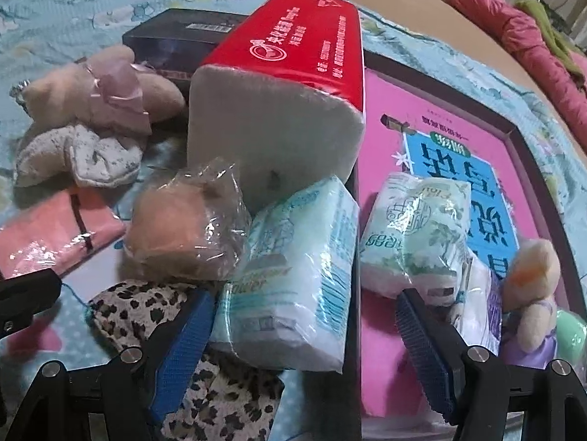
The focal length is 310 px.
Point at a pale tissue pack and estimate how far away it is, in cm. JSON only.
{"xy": [293, 278], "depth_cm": 10.2}
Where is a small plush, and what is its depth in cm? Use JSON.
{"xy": [532, 284], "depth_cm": 13.5}
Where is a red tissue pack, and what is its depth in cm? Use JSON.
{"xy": [293, 70], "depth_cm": 11.3}
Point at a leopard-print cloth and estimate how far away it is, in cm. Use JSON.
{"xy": [210, 398], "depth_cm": 9.8}
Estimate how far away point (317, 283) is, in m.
0.102
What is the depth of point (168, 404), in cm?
6.4
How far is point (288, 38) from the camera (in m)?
0.131
